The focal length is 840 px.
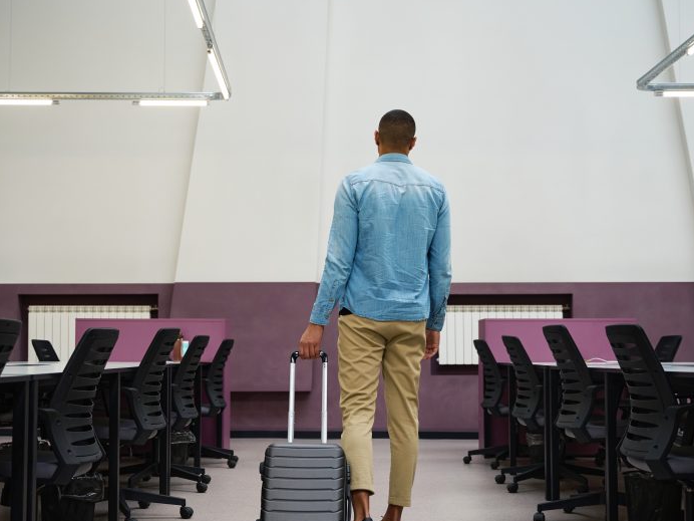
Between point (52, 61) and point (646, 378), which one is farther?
point (52, 61)

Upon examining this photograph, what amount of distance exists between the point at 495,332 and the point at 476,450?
3.54 ft

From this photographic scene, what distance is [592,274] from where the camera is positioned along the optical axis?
8677mm

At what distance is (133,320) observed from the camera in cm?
721

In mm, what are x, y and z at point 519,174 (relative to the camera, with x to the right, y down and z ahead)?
(1770, -881, 8744)

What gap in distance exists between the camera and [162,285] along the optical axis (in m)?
8.69

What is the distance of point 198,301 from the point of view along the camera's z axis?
833cm

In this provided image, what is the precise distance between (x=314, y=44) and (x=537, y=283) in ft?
10.8

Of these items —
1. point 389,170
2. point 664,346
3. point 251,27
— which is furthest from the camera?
point 251,27

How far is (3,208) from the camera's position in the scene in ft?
28.6

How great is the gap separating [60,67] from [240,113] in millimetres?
2069

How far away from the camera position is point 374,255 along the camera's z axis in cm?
327

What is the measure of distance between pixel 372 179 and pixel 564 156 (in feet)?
19.3

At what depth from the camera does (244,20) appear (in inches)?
335

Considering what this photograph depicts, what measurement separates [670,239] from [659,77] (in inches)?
65.8

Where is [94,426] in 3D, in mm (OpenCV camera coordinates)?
(-1180, 774, 3888)

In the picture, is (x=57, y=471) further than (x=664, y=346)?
No

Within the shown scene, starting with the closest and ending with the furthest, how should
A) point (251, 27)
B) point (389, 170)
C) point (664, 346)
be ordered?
point (389, 170), point (664, 346), point (251, 27)

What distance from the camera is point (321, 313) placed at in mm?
3189

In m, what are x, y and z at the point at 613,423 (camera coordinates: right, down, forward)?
(1.16, 0.71, 3.71)

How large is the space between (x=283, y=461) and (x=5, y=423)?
89.9 inches

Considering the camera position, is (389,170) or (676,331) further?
(676,331)

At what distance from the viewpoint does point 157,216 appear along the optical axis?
345 inches
